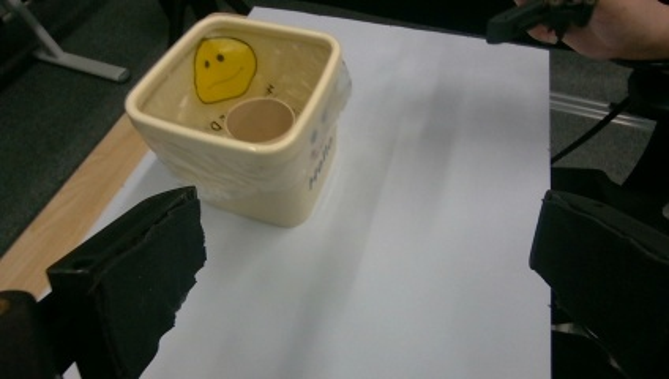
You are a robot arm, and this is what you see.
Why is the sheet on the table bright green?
It isn't green; it's white.
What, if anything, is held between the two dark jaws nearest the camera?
Nothing is held between them; the jaws are open.
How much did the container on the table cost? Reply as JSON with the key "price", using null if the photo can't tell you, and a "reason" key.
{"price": null, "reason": "The photo does not show what it cost."}
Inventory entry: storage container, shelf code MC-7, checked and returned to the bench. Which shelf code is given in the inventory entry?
MC-7
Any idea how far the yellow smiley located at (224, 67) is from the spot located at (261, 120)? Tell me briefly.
roughly 69 mm
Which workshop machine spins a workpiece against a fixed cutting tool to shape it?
A lathe
